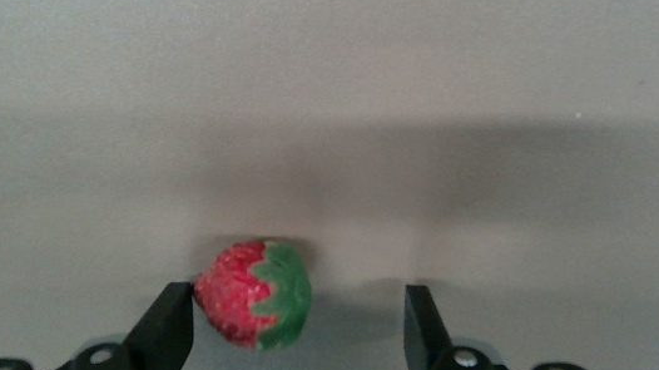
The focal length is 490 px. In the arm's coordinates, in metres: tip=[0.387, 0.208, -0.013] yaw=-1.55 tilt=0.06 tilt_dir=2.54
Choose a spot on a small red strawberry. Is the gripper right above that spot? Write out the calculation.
Small red strawberry: at (253, 290)
Spot straight below the gripper: (302, 305)
Gap right in the picture ≈ -0.011 m
Gap up in the picture ≈ 0.020 m
Picture right, in the arm's axes = (cos(yaw), sin(yaw)) = (cos(-1.55), sin(-1.55)) = (0.021, -1.000)
Picture up, in the arm's axes = (-sin(yaw), cos(yaw)) = (1.000, 0.021)
Move = gap right * picture right + gap up * picture up = -0.011 * (0.021, -1.000) + 0.020 * (1.000, 0.021) = (0.020, 0.011) m
New position = tip + move = (0.387, 0.208) + (0.020, 0.011) = (0.407, 0.219) m
Distance to move = sqrt(0.020^2 + 0.011^2) = 0.023 m
Lined up (within 0.02 m)? 0.023 >= 0.02, so no
